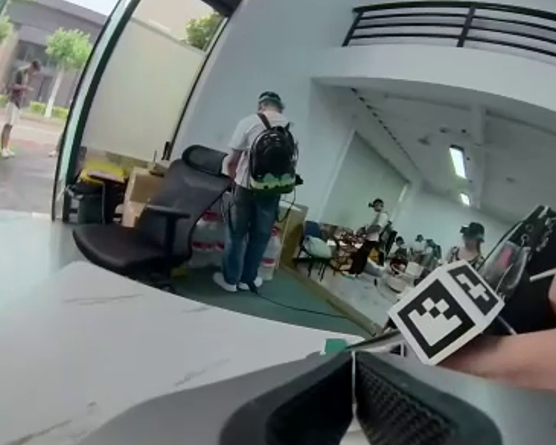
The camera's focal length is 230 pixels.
Where along the depth axis is the point at (x=174, y=255), counting from the camera, in meters? Just the number.
Answer:
1.35
What's the camera depth reading for the point at (x=482, y=128), in meters? Just the number.
Answer:
1.79
The point at (x=524, y=355) closer than the point at (x=182, y=232)?
Answer:
Yes.
I'm checking: the point at (x=366, y=284) further than 2 metres from the camera?
Answer:
Yes.
depth from camera for the point at (x=508, y=67)
Report lengths in meters. Just the number.
Answer:
1.06
What distance separates the point at (x=328, y=73) from the camera, in meters? Just the number.
Answer:
2.51
How far do you reckon the point at (x=328, y=73) is from the point at (x=182, y=232), in meters? Just the number.
Answer:
2.42
Q: distance between the point at (x=508, y=67) and the point at (x=174, y=255), in meters? Just the number.
Answer:
2.79
